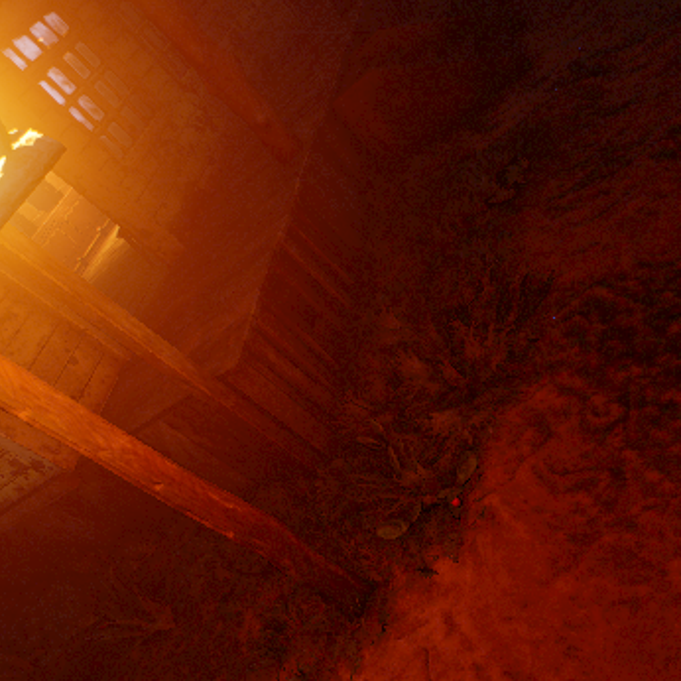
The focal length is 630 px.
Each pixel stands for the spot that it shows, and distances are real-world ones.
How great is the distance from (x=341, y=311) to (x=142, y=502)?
229cm

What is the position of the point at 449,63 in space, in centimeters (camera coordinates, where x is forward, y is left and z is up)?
(641, -106, 257)

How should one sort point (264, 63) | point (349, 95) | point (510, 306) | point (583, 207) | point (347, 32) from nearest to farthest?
point (510, 306) → point (583, 207) → point (349, 95) → point (347, 32) → point (264, 63)

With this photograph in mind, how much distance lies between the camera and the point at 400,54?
7398 mm

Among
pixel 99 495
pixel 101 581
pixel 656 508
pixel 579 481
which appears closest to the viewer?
pixel 656 508

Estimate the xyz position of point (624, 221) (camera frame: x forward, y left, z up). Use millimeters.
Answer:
(3873, -1732, 696)

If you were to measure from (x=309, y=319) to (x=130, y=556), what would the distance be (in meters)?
2.65

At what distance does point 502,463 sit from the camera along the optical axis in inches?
127

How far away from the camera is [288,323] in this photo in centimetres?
473

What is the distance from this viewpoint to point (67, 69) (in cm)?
716

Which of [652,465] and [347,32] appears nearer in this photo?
[652,465]

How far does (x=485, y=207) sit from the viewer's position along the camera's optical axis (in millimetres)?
5170

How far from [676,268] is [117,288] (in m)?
7.19

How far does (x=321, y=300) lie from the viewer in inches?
204

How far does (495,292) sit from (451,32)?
476 centimetres

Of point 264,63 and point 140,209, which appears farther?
point 264,63

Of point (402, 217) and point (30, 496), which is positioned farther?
point (402, 217)

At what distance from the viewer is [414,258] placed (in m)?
5.49

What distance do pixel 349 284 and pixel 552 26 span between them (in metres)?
3.43

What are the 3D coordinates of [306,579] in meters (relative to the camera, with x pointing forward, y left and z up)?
(3.01, 0.17, -1.20)

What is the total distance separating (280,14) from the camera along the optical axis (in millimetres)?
11758

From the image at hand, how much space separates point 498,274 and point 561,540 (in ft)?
5.71

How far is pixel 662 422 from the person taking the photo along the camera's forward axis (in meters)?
2.73
